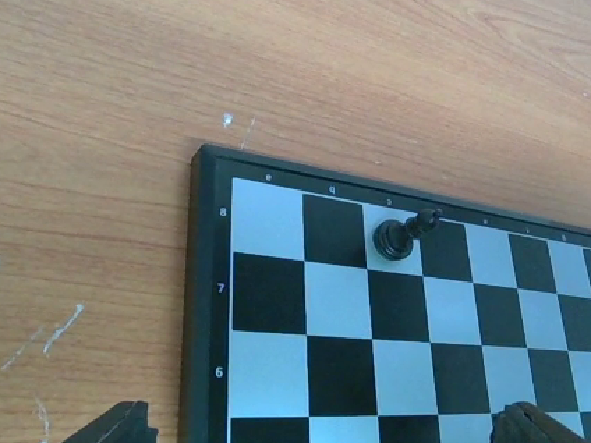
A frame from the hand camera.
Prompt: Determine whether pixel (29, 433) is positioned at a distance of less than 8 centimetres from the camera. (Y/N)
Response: N

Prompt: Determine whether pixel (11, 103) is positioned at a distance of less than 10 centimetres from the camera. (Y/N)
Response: N

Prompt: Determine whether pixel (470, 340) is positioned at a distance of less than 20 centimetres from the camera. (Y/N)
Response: N

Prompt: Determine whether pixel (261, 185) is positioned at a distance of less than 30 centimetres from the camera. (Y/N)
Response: Y

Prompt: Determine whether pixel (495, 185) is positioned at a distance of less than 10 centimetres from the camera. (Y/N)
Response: N

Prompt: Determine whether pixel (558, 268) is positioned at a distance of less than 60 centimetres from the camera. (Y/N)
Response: Y

